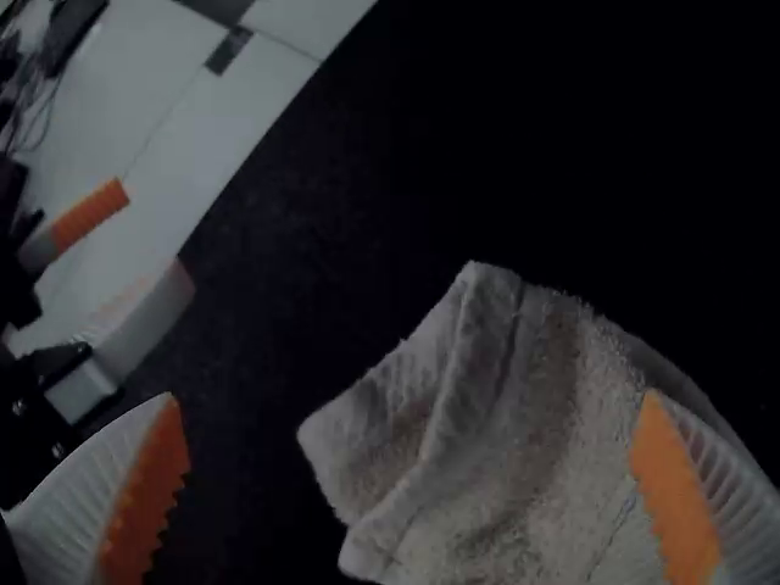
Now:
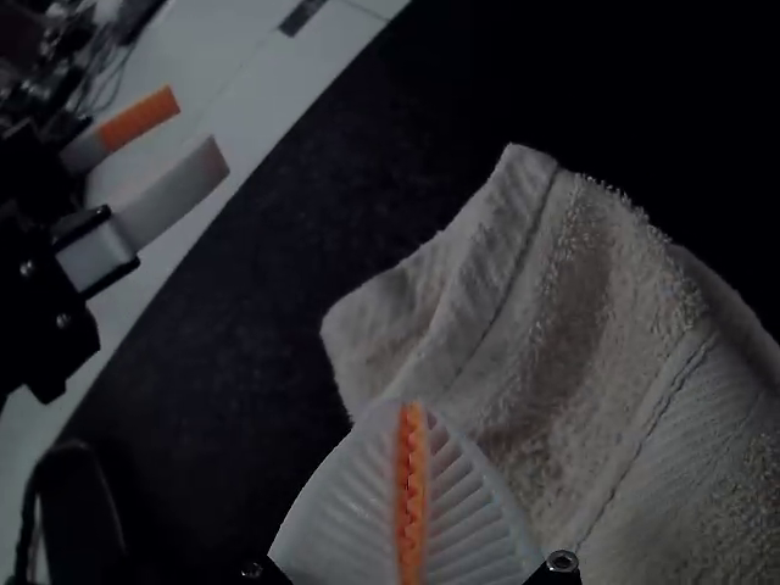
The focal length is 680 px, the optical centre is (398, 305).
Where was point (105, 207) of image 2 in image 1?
[85, 345]
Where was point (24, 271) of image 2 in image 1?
[16, 410]
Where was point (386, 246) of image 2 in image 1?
[339, 315]
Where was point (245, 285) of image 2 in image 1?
[201, 350]
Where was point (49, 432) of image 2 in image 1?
hidden
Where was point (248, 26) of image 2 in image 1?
[174, 62]
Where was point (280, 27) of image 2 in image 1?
[207, 65]
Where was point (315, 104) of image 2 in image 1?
[251, 157]
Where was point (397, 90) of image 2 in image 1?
[335, 145]
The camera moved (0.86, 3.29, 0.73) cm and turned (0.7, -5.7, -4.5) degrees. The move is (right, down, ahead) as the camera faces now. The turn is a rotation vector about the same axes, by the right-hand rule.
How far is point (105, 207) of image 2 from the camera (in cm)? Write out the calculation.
Match in image 1: (85, 345)
Lens distortion: too large to triangulate
Depth by eye ≈ 16.5 cm
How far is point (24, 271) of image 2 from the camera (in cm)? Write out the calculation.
Match in image 1: (16, 410)
Lens distortion: too large to triangulate
Depth by eye ≈ 15.8 cm
